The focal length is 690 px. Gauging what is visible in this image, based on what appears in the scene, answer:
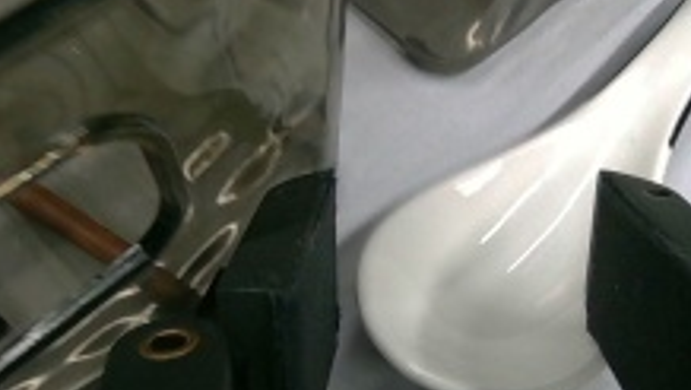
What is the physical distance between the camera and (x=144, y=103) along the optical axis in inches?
2.76

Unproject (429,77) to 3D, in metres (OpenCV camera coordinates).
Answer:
(0.018, -0.025, 0.146)

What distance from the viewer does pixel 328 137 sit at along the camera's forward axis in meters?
0.099

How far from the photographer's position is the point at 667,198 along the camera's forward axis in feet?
0.271

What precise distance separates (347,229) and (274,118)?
42 millimetres

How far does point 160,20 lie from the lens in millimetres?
63

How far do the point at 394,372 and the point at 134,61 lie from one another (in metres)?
0.075

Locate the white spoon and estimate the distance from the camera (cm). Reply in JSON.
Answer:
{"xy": [527, 248], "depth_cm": 10.7}

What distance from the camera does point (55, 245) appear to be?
0.417 ft

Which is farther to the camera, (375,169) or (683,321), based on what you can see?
(375,169)

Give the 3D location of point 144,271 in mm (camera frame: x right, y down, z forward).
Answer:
(-27, 10, 94)

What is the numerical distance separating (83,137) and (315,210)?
0.028m

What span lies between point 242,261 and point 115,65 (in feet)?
0.076

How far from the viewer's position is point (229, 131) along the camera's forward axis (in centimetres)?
8.7

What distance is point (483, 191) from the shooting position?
110 millimetres

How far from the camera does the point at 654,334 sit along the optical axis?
0.243ft

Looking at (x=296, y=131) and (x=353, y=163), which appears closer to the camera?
(x=296, y=131)

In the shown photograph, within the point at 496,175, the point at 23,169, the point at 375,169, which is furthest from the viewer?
the point at 375,169
